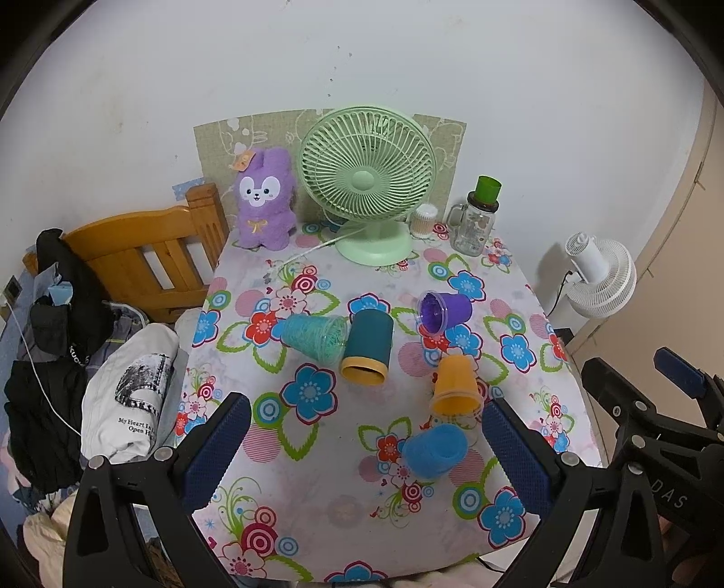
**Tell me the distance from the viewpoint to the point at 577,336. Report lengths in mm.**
1224 millimetres

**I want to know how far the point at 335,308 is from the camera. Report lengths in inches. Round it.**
20 inches

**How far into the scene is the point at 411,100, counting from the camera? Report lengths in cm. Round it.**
44 centimetres

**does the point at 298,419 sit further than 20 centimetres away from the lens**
yes

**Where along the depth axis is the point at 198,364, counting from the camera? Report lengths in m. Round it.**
0.41 metres

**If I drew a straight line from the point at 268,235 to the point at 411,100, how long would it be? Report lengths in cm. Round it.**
42 centimetres

